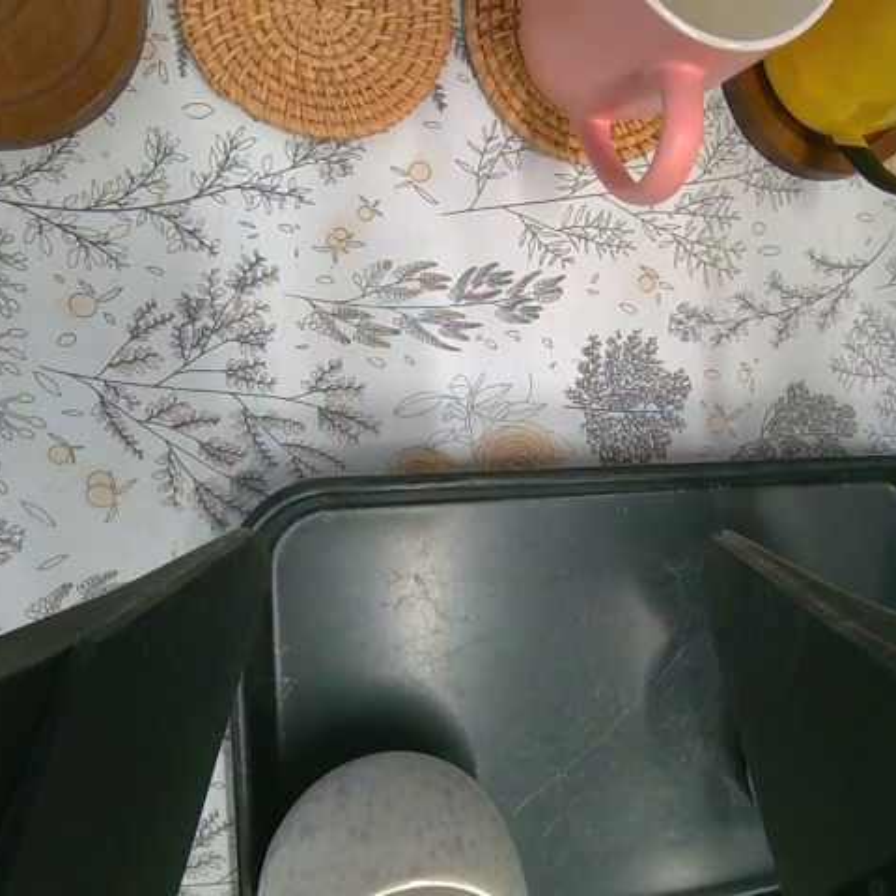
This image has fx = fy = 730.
[request] After swapping the cream-white cup seen at 396,822 with the yellow cup seen at 878,64, is the cream-white cup seen at 396,822 on the left or right side of the yellow cup seen at 878,64, as seen by the camera?
[reply] right
[request] Which half of the photo could you skip when looking for the yellow cup seen at 878,64, right or left?
[reply] left
[request] Dragging the mouse pointer from the pink cup seen at 613,60 to the cream-white cup seen at 396,822 in this image, which way would it move, right or left?
[reply] left
